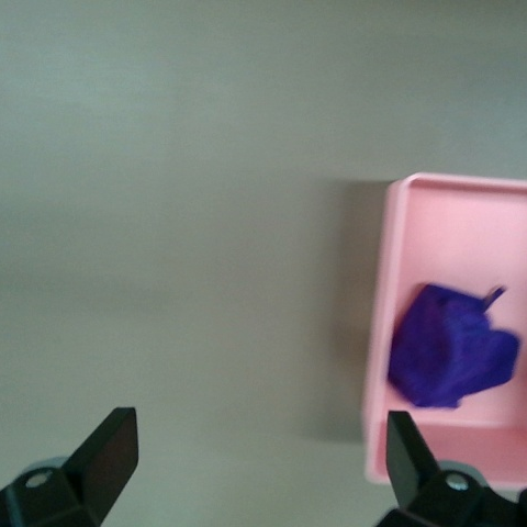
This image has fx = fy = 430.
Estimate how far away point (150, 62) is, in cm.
45.1
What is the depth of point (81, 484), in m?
0.113
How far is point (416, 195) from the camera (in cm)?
48.2
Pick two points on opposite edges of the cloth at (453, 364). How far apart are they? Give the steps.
True size ≈ 14.2 cm
Opposite edges: (451, 407), (457, 291)
Size in pixels = sqrt((457 - 451)^2 + (407 - 291)^2) = 116 px
